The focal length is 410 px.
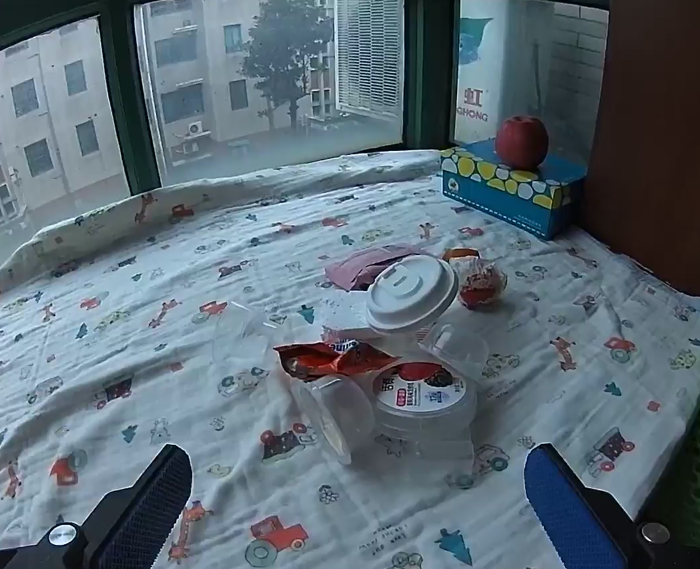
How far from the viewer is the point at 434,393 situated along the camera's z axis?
298 mm

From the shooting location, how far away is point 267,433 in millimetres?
303

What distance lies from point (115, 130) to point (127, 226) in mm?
166

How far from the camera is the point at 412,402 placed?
11.41 inches

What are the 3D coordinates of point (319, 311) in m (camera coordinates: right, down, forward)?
(-0.033, 0.029, 0.444)

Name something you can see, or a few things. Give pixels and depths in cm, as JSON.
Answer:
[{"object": "printed blanket", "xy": [89, 413], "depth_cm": 32.5}]

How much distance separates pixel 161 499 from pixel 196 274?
1.540ft

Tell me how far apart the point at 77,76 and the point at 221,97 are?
26.6cm

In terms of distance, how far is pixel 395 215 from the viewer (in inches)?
25.29

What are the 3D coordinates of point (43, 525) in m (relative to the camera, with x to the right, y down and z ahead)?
(-0.253, 0.185, 0.219)

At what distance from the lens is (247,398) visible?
0.34m

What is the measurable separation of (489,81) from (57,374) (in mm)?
1145

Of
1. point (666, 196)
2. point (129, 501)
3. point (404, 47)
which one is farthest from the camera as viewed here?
point (404, 47)

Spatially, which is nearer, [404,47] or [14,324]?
[14,324]

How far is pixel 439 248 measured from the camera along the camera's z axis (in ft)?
1.79

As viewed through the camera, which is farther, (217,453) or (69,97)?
(69,97)

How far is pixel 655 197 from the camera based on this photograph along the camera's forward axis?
0.44m

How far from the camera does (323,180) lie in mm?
742
